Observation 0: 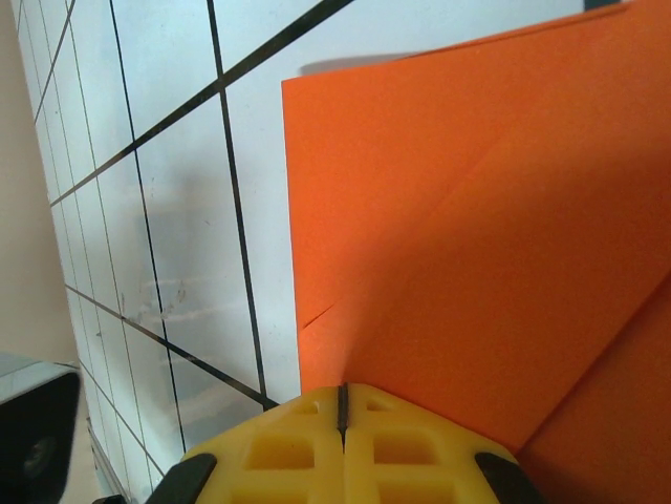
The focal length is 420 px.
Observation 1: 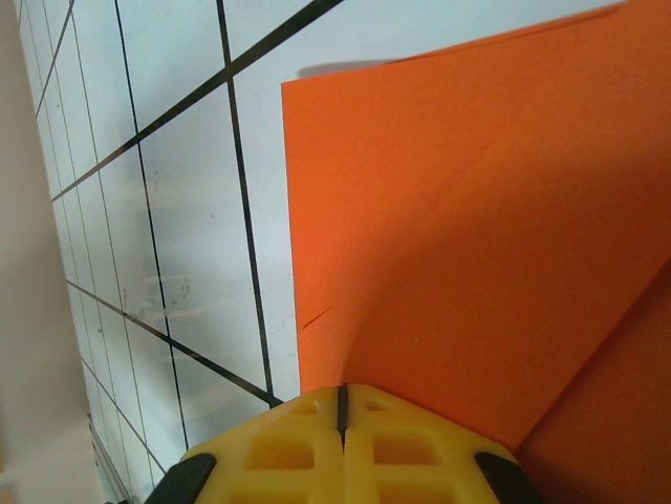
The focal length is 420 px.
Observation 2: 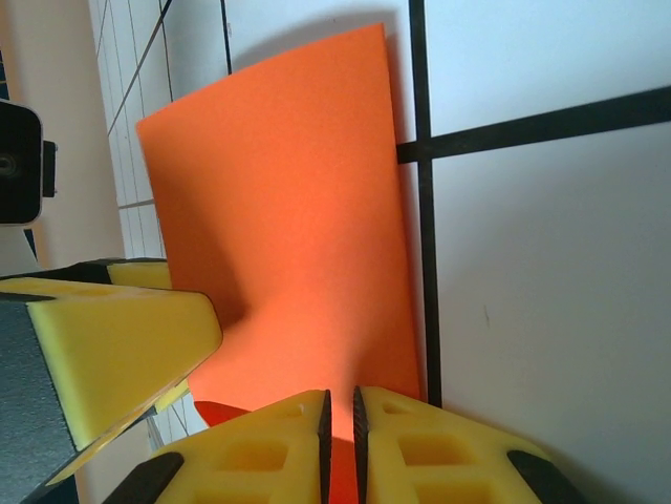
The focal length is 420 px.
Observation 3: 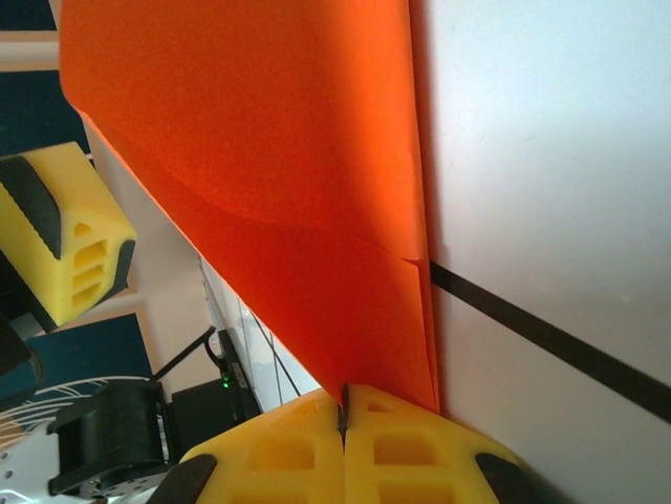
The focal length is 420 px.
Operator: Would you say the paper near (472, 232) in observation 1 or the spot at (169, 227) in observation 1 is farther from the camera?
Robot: spot at (169, 227) in observation 1
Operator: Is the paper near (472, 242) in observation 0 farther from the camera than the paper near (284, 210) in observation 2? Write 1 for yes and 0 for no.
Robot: 0
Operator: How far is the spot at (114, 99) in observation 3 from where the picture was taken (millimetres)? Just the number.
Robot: 76
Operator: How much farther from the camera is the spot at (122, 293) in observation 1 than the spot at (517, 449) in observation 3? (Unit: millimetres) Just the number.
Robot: 217
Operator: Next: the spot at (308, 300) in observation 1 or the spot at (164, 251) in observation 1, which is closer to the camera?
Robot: spot at (308, 300) in observation 1
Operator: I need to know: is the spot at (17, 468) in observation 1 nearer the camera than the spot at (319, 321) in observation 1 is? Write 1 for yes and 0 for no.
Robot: 0
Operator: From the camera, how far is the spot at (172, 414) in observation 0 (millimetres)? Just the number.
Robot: 226
